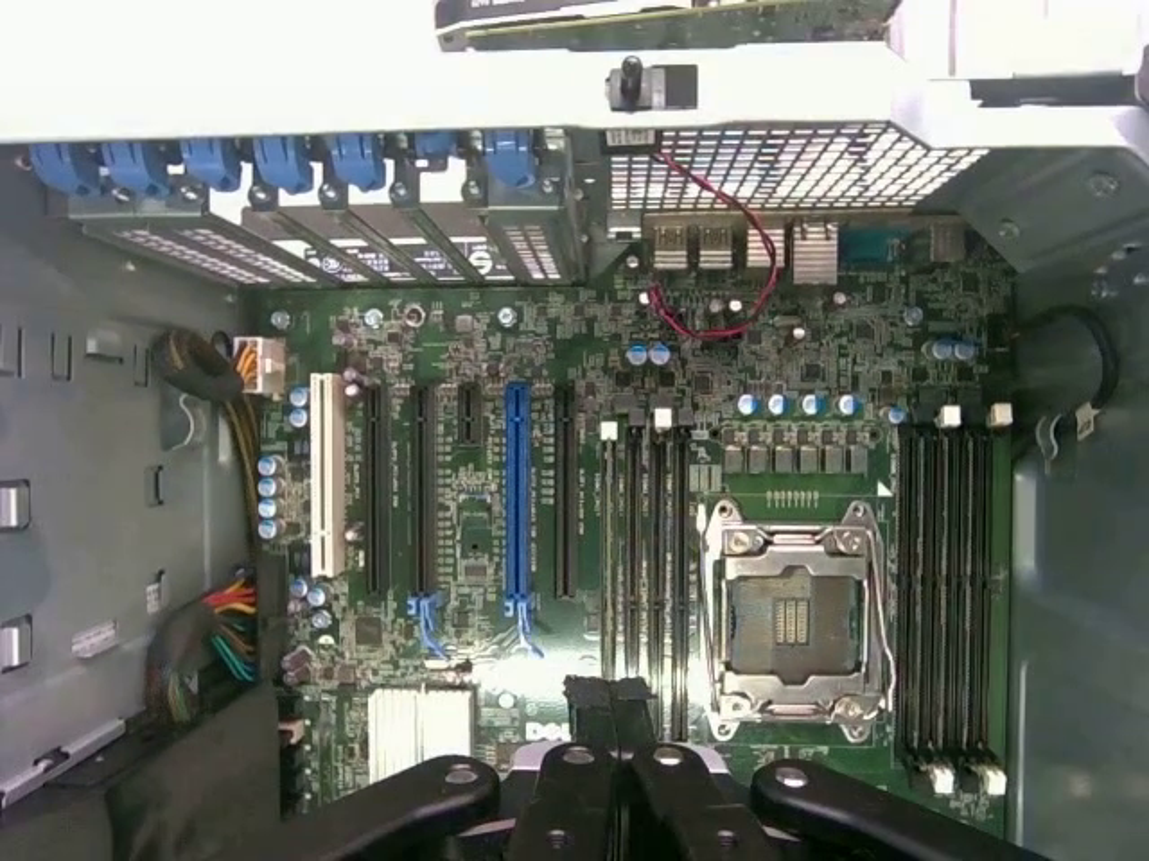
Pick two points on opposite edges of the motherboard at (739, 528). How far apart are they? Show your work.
True span ≈ 31.7 cm
Opposite edges: (261, 522), (1008, 532)
Span in the image = √((1008 - 261)² + (532 - 522)²) = 747 px
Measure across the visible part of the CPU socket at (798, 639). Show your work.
True span ≈ 8.3 cm
Opposite edges: (798, 524), (798, 720)
Span in the image = 720 - 524 = 196 px
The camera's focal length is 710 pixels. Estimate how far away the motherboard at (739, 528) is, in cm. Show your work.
Distance from the camera = focal length × true span / span in the image = 710 × 31.7 / 747 = 30.1 cm
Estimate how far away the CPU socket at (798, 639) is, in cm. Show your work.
Distance from the camera = focal length × true span / span in the image = 710 × 8.3 / 196 = 30.1 cm
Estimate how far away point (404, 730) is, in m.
0.301
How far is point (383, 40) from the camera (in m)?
0.313
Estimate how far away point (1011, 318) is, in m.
0.293
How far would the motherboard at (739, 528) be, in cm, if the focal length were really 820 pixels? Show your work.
Distance from the camera = focal length × true span / span in the image = 820 × 31.7 / 747 = 34.8 cm
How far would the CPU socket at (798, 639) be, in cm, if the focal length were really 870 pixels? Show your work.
Distance from the camera = focal length × true span / span in the image = 870 × 8.3 / 196 = 36.8 cm
